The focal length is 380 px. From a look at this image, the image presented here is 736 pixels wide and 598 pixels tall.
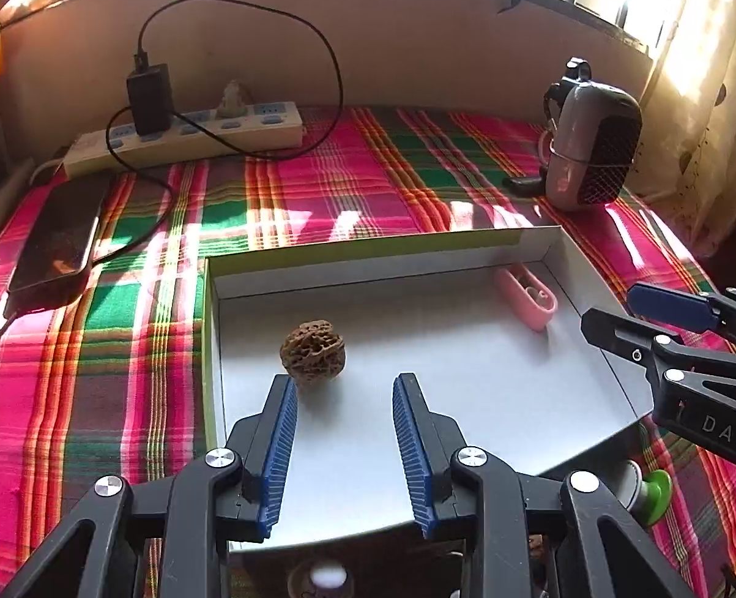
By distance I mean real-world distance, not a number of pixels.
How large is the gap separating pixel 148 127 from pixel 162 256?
0.18 m

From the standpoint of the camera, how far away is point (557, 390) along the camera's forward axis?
19.9 cm

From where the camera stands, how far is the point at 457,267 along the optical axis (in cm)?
24.8

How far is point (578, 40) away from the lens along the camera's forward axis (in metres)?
0.42

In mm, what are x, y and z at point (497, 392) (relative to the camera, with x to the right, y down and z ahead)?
(71, 51, 194)

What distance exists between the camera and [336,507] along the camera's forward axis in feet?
0.48

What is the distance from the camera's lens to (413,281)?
239mm

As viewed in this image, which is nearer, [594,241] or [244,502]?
[244,502]

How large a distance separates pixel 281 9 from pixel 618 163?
1.311 feet

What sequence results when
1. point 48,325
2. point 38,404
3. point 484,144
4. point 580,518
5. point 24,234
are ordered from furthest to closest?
point 484,144
point 24,234
point 48,325
point 38,404
point 580,518

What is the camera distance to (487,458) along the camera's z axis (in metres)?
0.08

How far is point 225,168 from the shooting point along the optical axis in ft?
1.03

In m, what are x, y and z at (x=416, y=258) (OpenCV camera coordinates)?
(0.030, -0.025, 0.231)

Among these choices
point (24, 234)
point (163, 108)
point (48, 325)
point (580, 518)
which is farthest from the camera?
point (163, 108)

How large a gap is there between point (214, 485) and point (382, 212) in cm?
25.2

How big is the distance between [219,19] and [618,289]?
49.2 cm

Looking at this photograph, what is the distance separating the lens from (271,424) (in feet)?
0.29

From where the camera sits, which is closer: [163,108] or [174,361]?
[174,361]

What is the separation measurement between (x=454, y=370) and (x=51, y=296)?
26.4 cm

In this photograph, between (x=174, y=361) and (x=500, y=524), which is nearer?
(x=500, y=524)

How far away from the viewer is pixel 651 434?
0.18 m

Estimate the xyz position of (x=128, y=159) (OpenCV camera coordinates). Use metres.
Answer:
(-0.230, -0.135, 0.293)

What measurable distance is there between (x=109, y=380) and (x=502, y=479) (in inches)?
7.67
